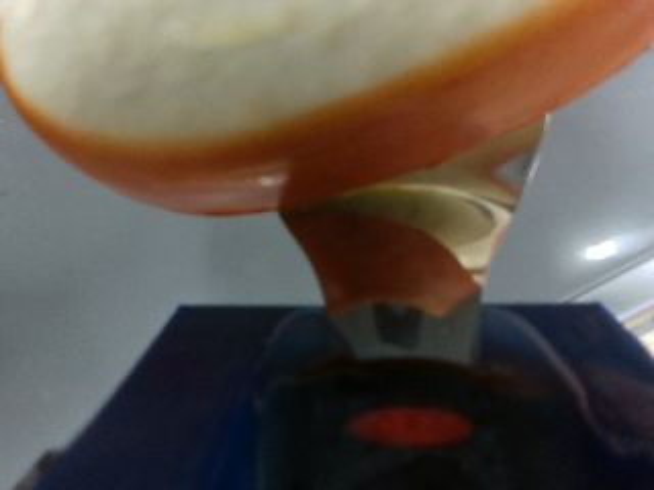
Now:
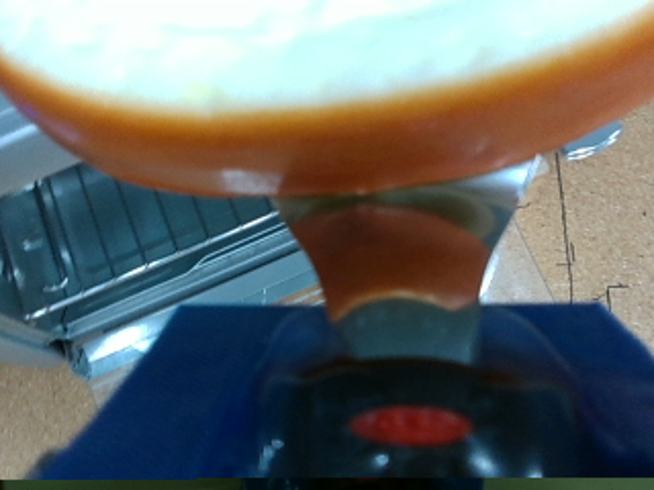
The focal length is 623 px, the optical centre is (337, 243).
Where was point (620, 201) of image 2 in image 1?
out of view
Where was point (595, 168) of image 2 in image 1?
out of view
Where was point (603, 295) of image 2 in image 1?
out of view
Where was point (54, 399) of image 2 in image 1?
out of view
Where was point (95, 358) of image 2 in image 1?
out of view
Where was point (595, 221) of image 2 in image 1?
out of view
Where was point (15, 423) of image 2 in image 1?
out of view
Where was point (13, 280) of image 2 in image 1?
out of view
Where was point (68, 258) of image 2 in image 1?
out of view
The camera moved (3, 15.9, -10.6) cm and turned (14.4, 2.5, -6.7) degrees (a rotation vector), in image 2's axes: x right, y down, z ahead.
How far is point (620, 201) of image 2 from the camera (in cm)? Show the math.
In image 1: out of view, so can't triangulate
Depth by eye ≈ 45.0 cm
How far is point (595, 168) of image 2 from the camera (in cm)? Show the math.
In image 1: out of view, so can't triangulate
Depth by eye ≈ 45.9 cm
